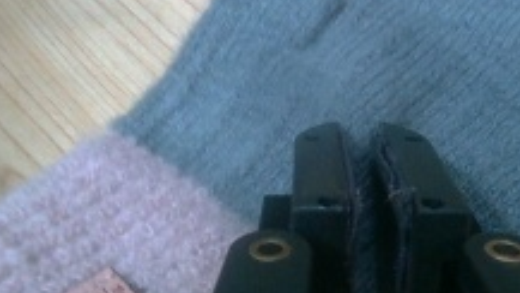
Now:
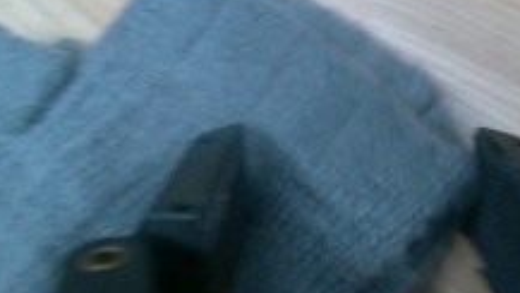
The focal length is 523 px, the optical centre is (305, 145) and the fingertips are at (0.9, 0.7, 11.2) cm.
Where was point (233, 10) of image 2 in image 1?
out of view
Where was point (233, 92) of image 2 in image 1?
[499, 32]
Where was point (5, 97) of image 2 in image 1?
[286, 15]
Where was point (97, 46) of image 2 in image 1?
out of view
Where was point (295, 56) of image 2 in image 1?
out of view
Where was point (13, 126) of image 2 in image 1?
[296, 42]
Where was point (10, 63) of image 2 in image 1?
out of view
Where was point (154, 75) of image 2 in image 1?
[420, 12]
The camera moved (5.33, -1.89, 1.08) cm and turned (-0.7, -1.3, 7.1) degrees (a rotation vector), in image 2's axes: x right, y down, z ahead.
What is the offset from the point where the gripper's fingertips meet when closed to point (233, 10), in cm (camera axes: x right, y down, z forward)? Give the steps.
Same point in image 1: out of view, so can't triangulate
Depth by eye ≈ 10.6 cm
Right of the camera = (x − centre x) × depth ÷ focal length = (233 − 305) × 10.6 ÷ 523 = -1.5 cm
Down from the camera = (y − centre y) × depth ÷ focal length = (10 − 145) × 10.6 ÷ 523 = -2.7 cm
From the fingertips = (right, down, depth) − fingertips = (-1.5, -2.7, 10.6) − (0.9, 0.7, 11.2) = (-2.4, -3.4, -0.6) cm
Between the fingers? no
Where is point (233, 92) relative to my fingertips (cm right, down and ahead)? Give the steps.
Same point in image 1: (499, 32)
Lens distortion: small
Corrected for the turn = (499, 32) rotated by (0.7, 1.3, -7.1) degrees = (497, 0)
Disparity in x = 497 − 233 = 264 px
Pixels from centre = 497 − 305 = 192 px
Depth = (focal length × move right − pixels from centre × move ahead) ÷ disparity = (523 × 5.33 − 192 × 1.08) ÷ 264 = (2787.59 − 207.36) ÷ 264 = 2580.23 ÷ 264 = 9.8 cm
Right of the camera = (x − centre x) × depth ÷ focal length = (233 − 305) × 9.8 ÷ 523 = -1.3 cm
Down from the camera = (y − centre y) × depth ÷ focal length = (92 − 145) × 9.8 ÷ 523 = -1.0 cm
From the fingertips = (right, down, depth) − fingertips = (-1.3, -1.0, 9.8) − (0.9, 0.7, 11.2) = (-2.2, -1.7, -1.4) cm
Between the fingers? no
